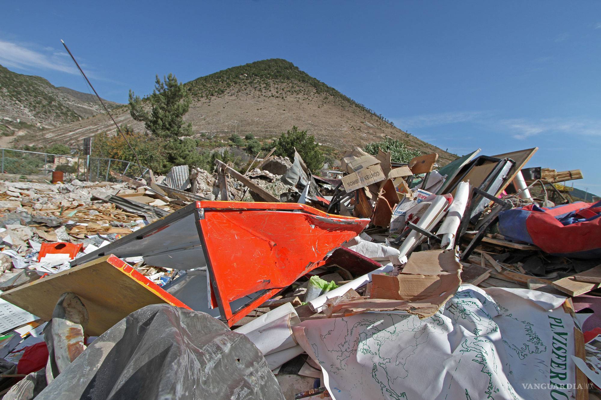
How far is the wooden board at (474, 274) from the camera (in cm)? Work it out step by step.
Edge pixels: (460, 274), (490, 274)
True span ≈ 33.3 cm
Span in pixels = 490 - 460 = 30 px
Focal length ≈ 270 px
Depth = focal length * true span / span in pixels = 270 * 33.3 / 30 = 299.7 cm
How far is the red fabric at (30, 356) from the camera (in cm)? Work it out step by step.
Edge pixels: (45, 342), (17, 374)
True span ≈ 27.1 cm
Span in pixels = sqrt((45 - 17)^2 + (374 - 342)^2) = 43 px
Depth = focal length * true span / span in pixels = 270 * 27.1 / 43 = 170.2 cm
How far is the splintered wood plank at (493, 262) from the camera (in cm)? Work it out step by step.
Edge pixels: (482, 251), (501, 271)
True span ≈ 34.6 cm
Span in pixels = sqrt((501 - 482)^2 + (271 - 251)^2) = 28 px
Depth = focal length * true span / span in pixels = 270 * 34.6 / 28 = 333.6 cm
